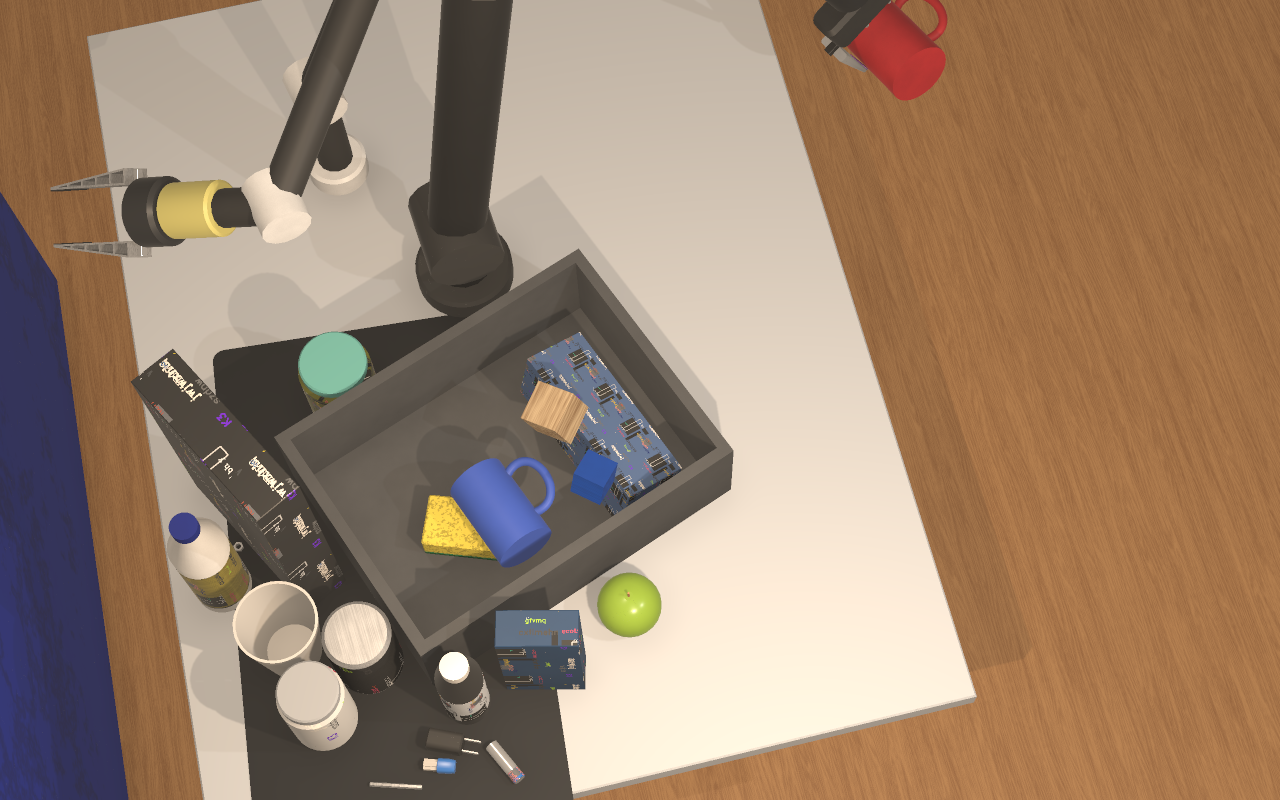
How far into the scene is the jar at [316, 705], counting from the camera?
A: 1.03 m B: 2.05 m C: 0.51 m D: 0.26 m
B
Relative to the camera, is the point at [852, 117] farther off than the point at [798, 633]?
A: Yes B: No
A
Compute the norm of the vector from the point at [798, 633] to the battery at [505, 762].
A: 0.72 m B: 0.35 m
B
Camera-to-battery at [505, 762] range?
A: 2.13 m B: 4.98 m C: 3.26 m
A
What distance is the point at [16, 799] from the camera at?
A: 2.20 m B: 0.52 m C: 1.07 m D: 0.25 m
A
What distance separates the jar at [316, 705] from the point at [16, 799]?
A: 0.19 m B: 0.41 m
B
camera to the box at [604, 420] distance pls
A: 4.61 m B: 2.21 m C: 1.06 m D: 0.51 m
B
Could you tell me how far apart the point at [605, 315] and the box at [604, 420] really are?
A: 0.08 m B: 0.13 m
B
